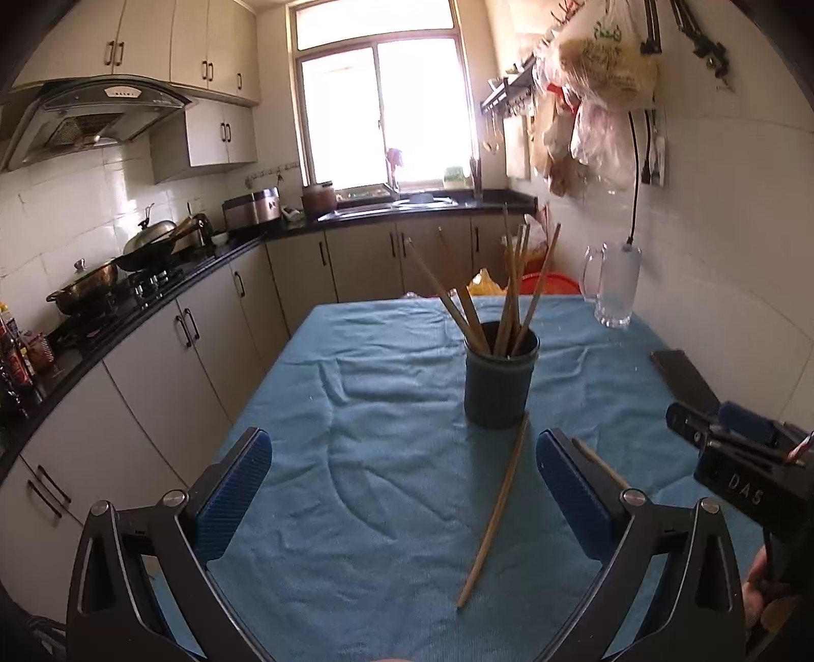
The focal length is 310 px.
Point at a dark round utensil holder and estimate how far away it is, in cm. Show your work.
Pixel: (496, 391)
Endpoints: (465, 377), (531, 379)
Apparent size = sqrt((531 - 465)^2 + (379 - 377)^2) = 66 px
True size: about 7.2 cm
Distance from the camera = focal length * true size / apparent size = 310 * 7.2 / 66 = 33.8 cm
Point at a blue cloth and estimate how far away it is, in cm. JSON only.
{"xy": [349, 557], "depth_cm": 22.3}
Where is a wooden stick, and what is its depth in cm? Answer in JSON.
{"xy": [521, 431], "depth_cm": 33.3}
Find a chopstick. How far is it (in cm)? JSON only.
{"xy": [518, 341], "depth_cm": 33.6}
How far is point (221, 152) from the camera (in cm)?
135.0
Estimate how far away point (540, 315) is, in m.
0.572
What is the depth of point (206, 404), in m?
1.035
